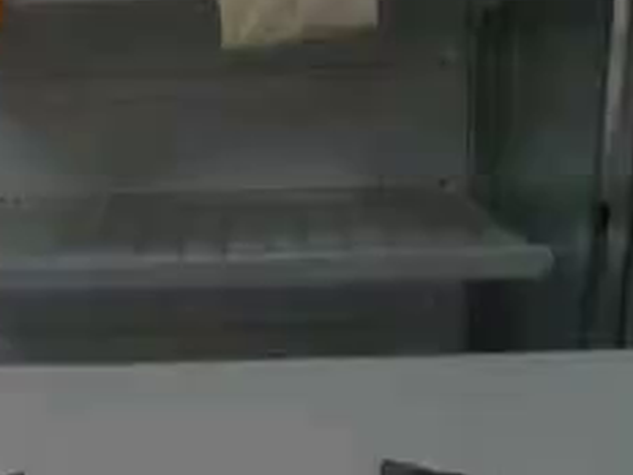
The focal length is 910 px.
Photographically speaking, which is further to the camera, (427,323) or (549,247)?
(427,323)

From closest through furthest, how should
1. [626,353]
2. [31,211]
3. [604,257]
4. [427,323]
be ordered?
[626,353] → [604,257] → [31,211] → [427,323]

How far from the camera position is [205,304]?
1547 millimetres

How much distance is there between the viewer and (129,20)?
145.2 centimetres

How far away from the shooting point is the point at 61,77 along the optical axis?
1.463m

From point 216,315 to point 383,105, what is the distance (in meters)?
0.446

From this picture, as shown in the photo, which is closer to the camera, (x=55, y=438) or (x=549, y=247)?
(x=55, y=438)

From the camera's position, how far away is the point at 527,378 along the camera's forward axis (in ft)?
2.018

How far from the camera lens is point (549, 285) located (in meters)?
1.285

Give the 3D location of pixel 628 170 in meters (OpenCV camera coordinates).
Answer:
(0.349, -0.073, 1.094)

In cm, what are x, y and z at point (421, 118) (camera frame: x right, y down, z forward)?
(16.5, -19.2, 153.8)

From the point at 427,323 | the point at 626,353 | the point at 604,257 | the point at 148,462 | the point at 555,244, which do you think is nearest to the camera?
the point at 148,462

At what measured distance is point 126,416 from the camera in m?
0.546

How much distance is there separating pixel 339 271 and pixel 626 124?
37.2cm

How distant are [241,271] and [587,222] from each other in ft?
1.390

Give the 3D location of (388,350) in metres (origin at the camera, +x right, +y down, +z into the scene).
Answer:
(0.120, 0.198, 1.596)

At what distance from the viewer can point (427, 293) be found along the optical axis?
1578mm

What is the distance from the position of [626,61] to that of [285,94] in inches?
23.27

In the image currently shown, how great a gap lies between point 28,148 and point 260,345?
52.0cm

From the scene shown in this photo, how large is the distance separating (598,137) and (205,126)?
2.130 ft

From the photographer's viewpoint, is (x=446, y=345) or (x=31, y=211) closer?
(x=31, y=211)

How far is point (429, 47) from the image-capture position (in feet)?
4.967

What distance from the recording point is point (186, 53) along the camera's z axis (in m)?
1.475
